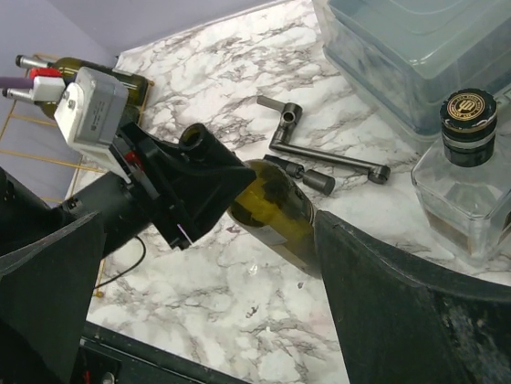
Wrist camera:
From the fingertips, the distance to the gold emblem comes to 16.9 cm.
The along-axis distance from the fingertips to the bottle at [272, 209] works out to 11.3 cm.
For alignment with the bottle at [272, 209], the direction of travel is right.
